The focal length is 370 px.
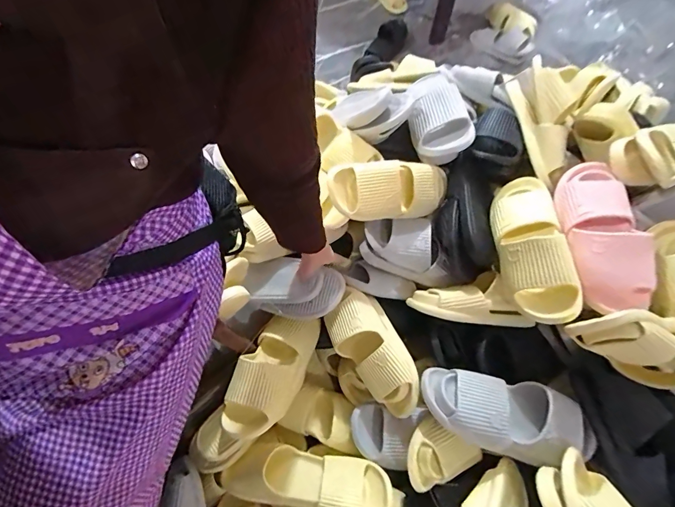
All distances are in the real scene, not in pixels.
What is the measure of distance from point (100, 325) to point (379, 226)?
1.749ft

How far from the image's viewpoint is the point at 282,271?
73.0cm

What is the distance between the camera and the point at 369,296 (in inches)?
29.68

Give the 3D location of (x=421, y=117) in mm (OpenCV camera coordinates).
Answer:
(174, -284, 785)

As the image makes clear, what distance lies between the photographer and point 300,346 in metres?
0.730

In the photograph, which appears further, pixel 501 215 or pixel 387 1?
pixel 387 1

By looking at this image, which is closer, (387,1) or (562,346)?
(562,346)

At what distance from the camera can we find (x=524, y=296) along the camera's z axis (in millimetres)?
632

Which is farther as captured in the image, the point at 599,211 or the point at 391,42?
the point at 391,42

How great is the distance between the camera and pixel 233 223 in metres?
0.484

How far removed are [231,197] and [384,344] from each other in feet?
1.311

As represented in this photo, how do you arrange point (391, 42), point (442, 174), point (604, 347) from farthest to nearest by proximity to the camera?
point (391, 42)
point (442, 174)
point (604, 347)

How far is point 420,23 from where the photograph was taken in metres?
1.908

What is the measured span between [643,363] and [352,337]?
18.37 inches

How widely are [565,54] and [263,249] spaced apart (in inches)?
69.73

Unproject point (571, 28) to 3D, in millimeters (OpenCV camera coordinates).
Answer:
(1128, -1087, 1848)

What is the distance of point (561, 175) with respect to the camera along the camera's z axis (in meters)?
0.744

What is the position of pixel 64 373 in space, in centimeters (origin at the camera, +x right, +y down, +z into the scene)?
(-27.0, 11.9, 35.0)

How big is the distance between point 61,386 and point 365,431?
21.11 inches

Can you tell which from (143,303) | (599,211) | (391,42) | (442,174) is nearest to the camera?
(143,303)

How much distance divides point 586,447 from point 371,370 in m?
0.365

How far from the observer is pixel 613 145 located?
0.721 metres

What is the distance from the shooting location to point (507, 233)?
68.8cm
